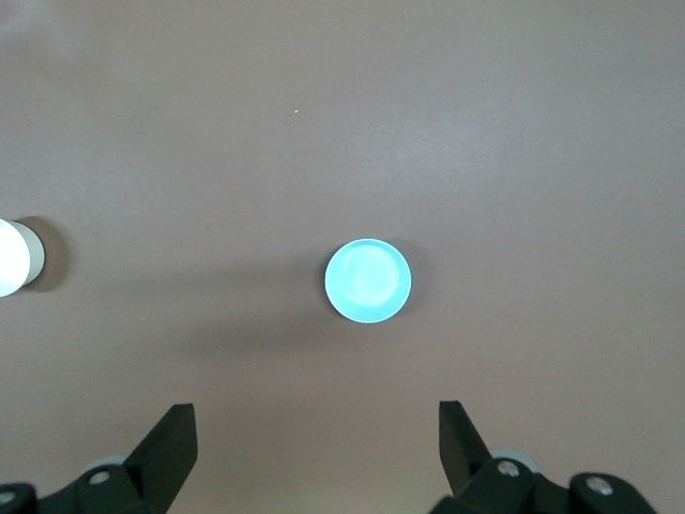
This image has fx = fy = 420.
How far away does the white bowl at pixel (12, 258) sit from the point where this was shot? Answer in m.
The depth is 0.589 m.

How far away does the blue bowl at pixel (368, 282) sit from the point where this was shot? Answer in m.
The depth is 0.617 m.

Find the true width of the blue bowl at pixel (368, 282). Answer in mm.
About 125 mm across.

